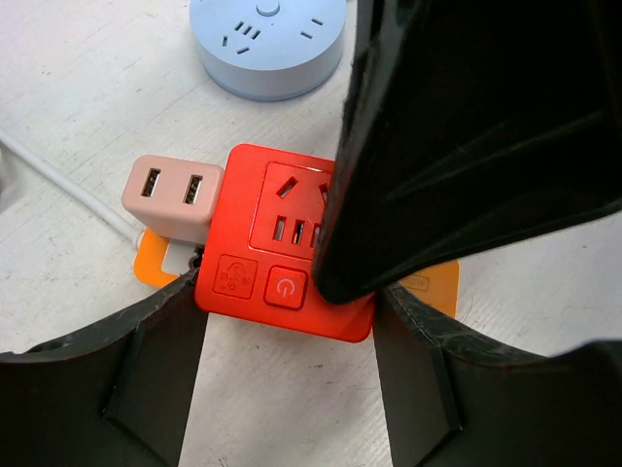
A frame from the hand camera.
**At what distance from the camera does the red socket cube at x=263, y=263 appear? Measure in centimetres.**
Roughly 12.6 centimetres.

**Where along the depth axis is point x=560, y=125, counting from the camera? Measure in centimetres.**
Roughly 6.7 centimetres.

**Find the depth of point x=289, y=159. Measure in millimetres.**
Depth: 136 millimetres.

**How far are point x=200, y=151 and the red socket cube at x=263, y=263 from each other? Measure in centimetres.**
That's roughly 14.2 centimetres.

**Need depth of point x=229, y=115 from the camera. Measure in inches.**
Somewhere near 9.8 inches.

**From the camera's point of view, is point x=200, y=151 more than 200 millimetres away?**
yes

